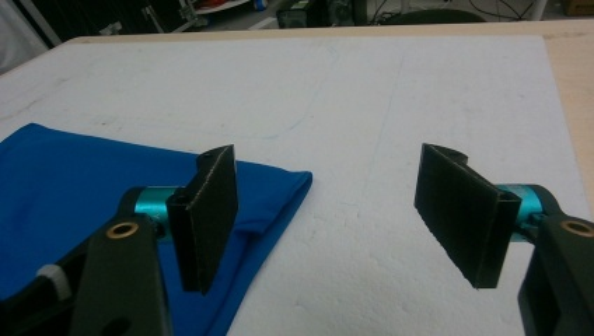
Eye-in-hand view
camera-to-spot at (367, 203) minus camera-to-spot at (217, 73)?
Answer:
-18.1 centimeters
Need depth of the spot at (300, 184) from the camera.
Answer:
20.8 centimeters
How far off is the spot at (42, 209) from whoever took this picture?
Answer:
25.1 centimeters
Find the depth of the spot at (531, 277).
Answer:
6.9 centimeters
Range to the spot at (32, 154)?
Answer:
31.1 centimeters
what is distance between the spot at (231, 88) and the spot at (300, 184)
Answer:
18.2 centimeters
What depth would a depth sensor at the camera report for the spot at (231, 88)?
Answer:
34.1 centimeters
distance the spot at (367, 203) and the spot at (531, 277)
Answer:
12.8 centimeters
